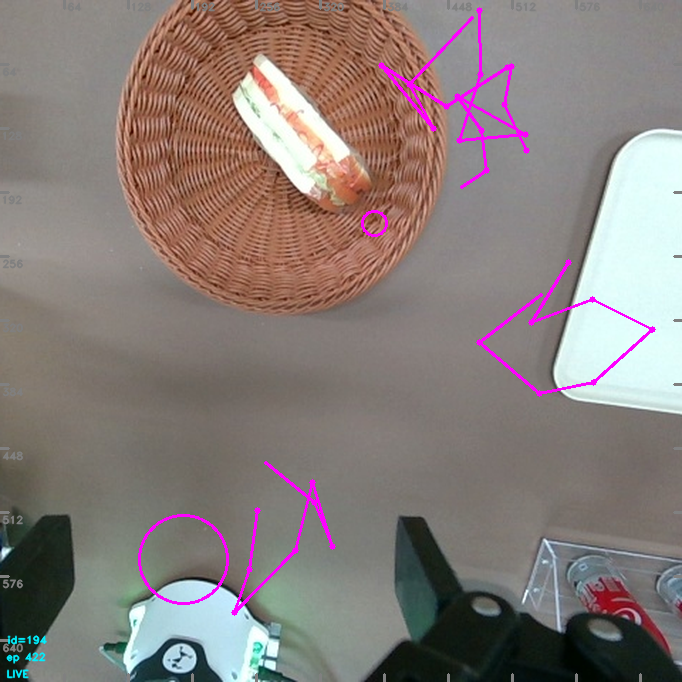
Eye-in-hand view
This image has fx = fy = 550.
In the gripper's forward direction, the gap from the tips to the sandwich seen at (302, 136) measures 293 mm.
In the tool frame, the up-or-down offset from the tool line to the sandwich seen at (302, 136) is 171 mm up.
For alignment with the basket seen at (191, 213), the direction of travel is left.
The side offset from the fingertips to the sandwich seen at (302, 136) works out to 31 mm right.
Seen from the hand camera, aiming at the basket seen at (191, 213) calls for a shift up.
